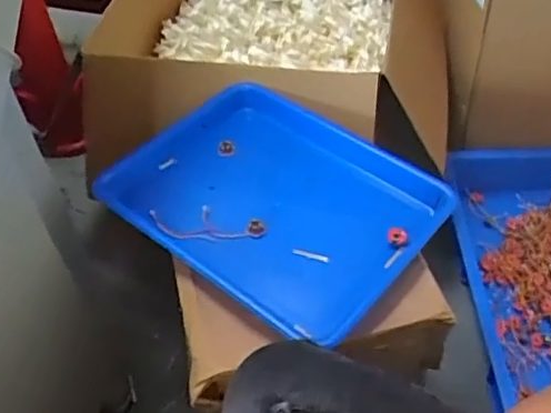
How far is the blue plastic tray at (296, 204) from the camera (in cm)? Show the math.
Opposite edges: (171, 124), (392, 284)
Actual size ≈ 30.3 cm
Size in pixels = √((392 - 171)² + (284 - 124)²) = 273 px
Focal length ≈ 640 px
Distance = focal length · actual size / size in pixels = 640 · 30.3 / 273 = 71.0 cm
